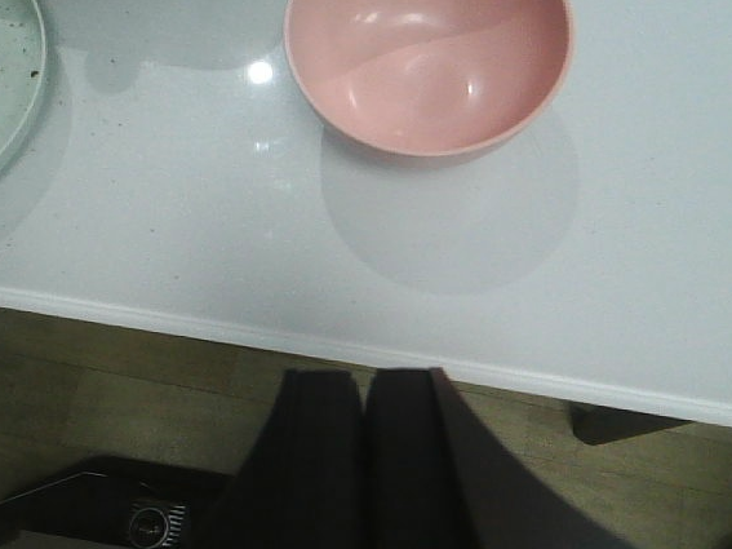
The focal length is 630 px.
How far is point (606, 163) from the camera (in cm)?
34.2
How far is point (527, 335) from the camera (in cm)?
31.5
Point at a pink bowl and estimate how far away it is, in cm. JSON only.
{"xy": [426, 53], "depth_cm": 35.7}
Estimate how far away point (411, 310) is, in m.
0.320
